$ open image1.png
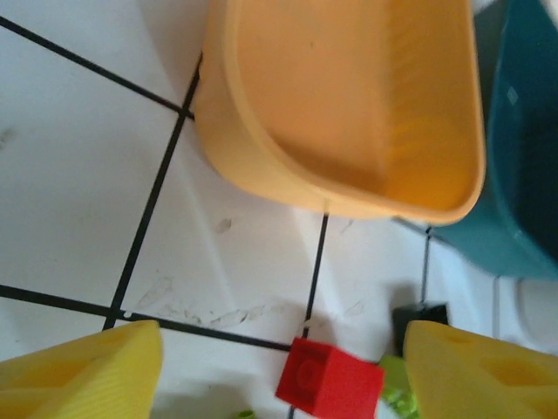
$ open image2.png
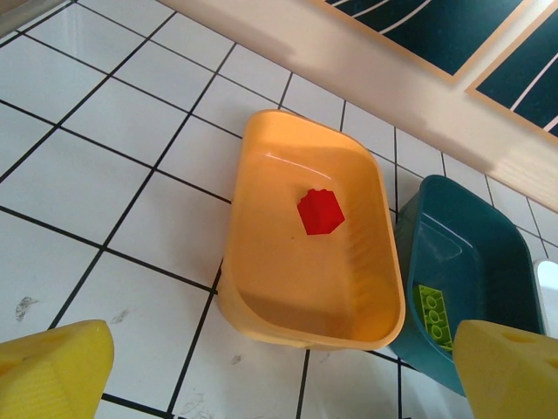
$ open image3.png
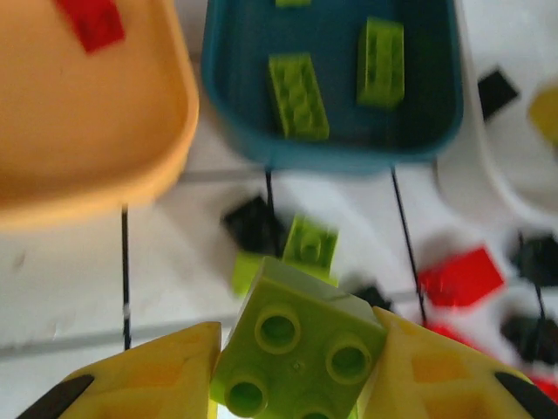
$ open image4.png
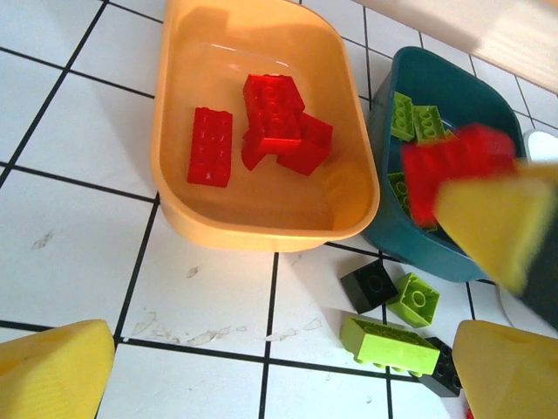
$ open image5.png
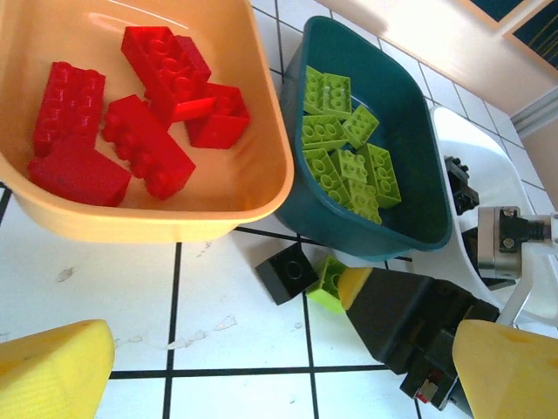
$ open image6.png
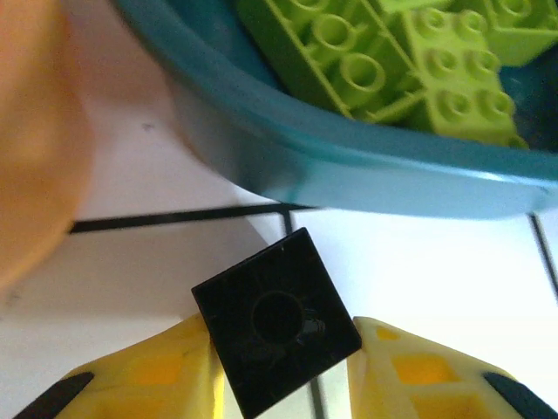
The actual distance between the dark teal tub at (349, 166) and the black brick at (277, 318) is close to 4.2 cm.
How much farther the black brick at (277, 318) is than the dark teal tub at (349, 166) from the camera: 2.4 cm.
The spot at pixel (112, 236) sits 10.1 cm from the camera.
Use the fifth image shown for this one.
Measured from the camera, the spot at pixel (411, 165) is 36.1 cm away.
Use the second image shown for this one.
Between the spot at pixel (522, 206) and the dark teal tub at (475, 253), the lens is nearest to the dark teal tub at (475, 253).
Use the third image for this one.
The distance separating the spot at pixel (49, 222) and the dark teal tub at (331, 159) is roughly 18.1 cm.
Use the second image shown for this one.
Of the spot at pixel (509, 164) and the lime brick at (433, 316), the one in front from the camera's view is the lime brick at (433, 316).
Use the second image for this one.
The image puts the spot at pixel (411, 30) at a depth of 48.8 cm.
